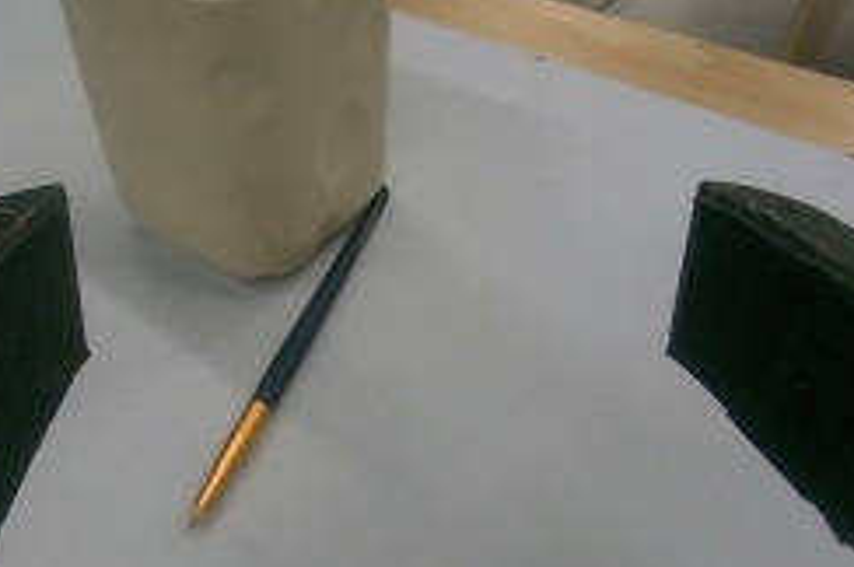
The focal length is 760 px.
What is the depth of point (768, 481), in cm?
20.4
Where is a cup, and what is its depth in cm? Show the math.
Location: (208, 134)
Endpoints: (82, 75), (386, 75)
Size in the image = 386 - 82 = 304 px
Real size ~ 9.5 cm
Depth = focal length * real size / size in the image = 760 * 9.5 / 304 = 23.8 cm
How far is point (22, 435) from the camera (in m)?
0.085
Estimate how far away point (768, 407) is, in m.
0.086
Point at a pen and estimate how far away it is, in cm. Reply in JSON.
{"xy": [250, 425], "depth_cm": 21.6}
